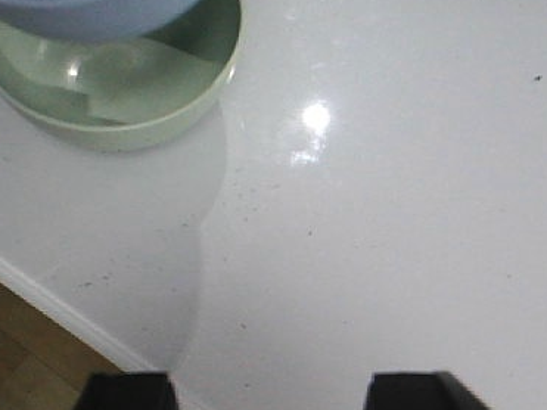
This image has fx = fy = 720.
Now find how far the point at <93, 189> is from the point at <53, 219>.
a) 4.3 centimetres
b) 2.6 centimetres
b
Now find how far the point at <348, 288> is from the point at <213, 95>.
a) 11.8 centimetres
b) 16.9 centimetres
a
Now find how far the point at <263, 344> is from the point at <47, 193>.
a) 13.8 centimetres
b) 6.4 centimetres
a
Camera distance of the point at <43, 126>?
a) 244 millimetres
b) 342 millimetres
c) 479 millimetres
b
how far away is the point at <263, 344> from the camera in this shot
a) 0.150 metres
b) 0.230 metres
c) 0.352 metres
c
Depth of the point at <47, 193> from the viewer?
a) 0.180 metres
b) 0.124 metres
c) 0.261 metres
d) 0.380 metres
d
